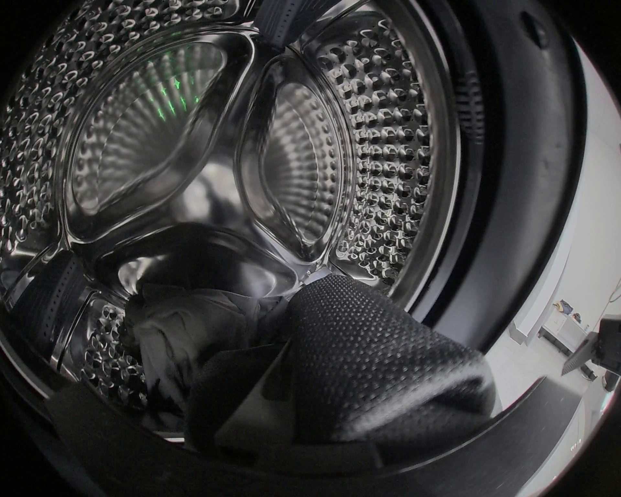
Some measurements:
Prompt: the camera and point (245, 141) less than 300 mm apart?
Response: Yes

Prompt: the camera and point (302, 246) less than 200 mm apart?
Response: No

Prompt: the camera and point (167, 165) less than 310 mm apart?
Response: Yes

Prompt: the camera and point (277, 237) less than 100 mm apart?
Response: No

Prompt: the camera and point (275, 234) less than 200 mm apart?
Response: No

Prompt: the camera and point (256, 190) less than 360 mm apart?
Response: Yes

